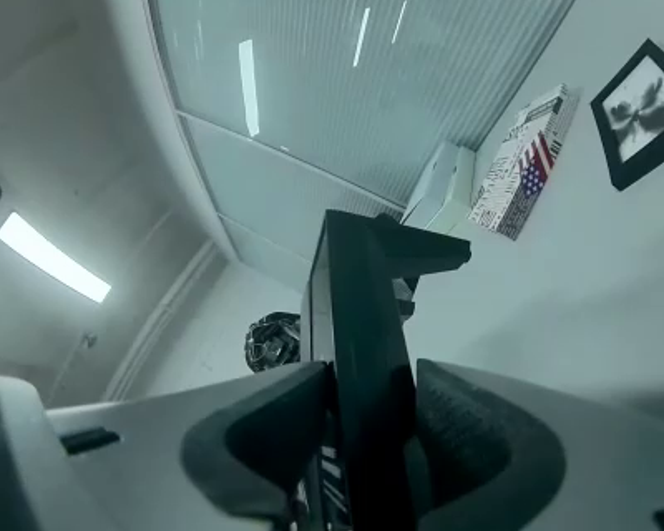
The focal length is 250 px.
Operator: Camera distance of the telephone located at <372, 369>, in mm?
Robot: Around 98 millimeters.
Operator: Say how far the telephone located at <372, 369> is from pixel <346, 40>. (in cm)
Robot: About 90.6 centimeters, straight-line.
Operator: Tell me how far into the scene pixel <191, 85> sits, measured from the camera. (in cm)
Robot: Maybe 108.5 centimeters.
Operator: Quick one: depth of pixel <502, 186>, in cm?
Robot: The depth is 33.0 centimeters.
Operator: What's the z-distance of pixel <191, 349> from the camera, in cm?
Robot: Approximately 285.0 centimeters.
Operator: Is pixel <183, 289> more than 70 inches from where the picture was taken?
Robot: Yes
